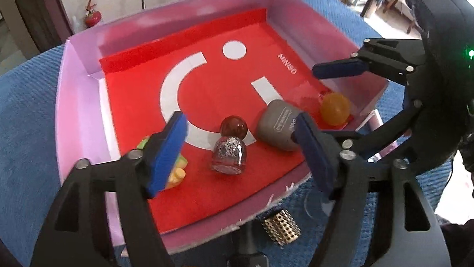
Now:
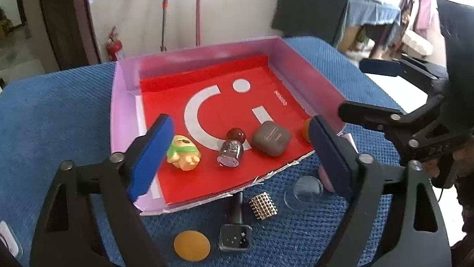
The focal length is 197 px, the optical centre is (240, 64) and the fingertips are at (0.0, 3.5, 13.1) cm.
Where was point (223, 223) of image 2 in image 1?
[231, 255]
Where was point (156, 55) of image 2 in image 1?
[121, 21]
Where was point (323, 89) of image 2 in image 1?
[340, 48]
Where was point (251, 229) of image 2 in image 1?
[268, 259]
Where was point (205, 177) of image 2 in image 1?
[198, 193]
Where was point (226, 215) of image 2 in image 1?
[233, 242]
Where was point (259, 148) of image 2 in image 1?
[266, 141]
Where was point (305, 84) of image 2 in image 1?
[316, 43]
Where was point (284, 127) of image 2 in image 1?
[298, 107]
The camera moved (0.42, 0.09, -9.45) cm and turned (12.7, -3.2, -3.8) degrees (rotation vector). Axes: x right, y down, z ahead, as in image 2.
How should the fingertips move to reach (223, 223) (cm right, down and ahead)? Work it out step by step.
Same point in image 1: (231, 255)
Lens distortion: too large to triangulate
Depth ≈ 16.2 cm
Right of the camera ≈ -1.8 cm
Down from the camera ≈ 17.4 cm
From the fingertips = (right, down, depth) - fingertips = (-1.8, 17.4, 16.2) - (0.0, 3.5, 13.1) = (-1.8, 13.9, 3.1) cm
Between the fingers? no
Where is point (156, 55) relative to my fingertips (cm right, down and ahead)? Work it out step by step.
Same point in image 1: (121, 21)
Lens distortion: too large to triangulate
Depth ≈ 30.5 cm
Right of the camera ≈ -13.9 cm
Down from the camera ≈ -1.3 cm
From the fingertips = (right, down, depth) - fingertips = (-13.9, -1.3, 30.5) - (0.0, 3.5, 13.1) = (-13.9, -4.8, 17.4) cm
Between the fingers? no
